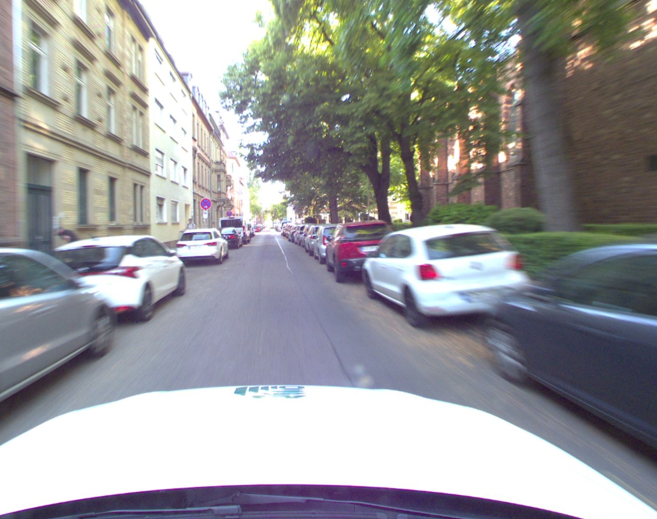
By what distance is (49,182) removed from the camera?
464 inches

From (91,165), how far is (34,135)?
3.80 m

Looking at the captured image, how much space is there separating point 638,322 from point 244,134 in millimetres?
29369

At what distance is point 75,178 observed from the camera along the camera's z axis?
12828mm

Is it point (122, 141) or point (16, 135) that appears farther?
point (122, 141)

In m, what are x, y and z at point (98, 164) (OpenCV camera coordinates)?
(-8.65, -3.49, 14.71)

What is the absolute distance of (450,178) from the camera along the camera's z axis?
148 feet

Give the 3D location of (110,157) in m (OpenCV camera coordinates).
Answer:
(-8.70, -3.98, 15.71)

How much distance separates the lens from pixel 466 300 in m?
6.46

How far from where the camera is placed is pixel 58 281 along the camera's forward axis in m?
4.18

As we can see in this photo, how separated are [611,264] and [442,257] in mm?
3208

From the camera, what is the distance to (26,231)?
399 inches

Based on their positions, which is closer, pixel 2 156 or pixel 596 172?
pixel 2 156

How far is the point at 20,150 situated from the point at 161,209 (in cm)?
1513

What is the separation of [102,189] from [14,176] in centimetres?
602

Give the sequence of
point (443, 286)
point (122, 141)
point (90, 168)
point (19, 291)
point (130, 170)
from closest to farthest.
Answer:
point (19, 291), point (443, 286), point (90, 168), point (122, 141), point (130, 170)

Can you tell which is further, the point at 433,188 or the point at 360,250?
the point at 433,188

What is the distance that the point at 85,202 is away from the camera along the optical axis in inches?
551

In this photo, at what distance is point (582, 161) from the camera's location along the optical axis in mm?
19802

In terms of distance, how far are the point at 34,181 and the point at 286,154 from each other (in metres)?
17.1

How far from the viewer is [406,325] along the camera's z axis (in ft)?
22.8

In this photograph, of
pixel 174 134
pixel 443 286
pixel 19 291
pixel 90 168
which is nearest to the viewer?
pixel 19 291

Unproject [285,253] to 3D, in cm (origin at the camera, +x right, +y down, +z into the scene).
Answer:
(-235, -31, 2194)
